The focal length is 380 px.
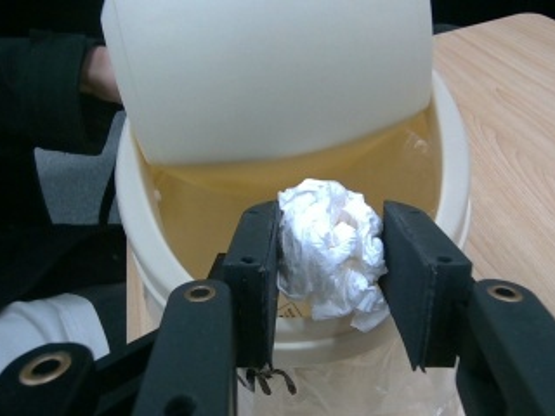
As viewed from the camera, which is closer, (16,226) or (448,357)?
(448,357)

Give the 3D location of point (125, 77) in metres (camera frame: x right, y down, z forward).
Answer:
(-0.042, -0.036, 0.106)

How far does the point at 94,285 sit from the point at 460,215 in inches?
13.84

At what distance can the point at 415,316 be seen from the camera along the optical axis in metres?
0.077

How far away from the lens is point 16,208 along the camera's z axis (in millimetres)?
401

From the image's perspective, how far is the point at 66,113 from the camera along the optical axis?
0.917 ft

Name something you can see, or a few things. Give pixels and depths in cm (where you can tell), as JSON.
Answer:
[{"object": "swing lid", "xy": [271, 78], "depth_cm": 10.7}, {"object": "small cream bin", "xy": [453, 215]}, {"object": "crumpled white tissue wad", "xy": [332, 252], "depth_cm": 9.0}, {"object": "clear liner bag", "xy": [349, 390]}]

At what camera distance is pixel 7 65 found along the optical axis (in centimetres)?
27.0

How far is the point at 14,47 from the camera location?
0.899 feet

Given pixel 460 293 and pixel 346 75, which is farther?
pixel 346 75

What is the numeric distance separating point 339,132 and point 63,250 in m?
0.331

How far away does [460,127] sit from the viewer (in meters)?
0.120

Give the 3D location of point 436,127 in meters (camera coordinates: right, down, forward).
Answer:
(0.052, -0.026, 0.120)

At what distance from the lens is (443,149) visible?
117 millimetres

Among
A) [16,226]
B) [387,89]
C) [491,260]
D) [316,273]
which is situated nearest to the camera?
[316,273]

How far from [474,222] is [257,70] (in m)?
0.252

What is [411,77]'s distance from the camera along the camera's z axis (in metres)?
0.114

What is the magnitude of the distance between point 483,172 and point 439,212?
0.265 metres
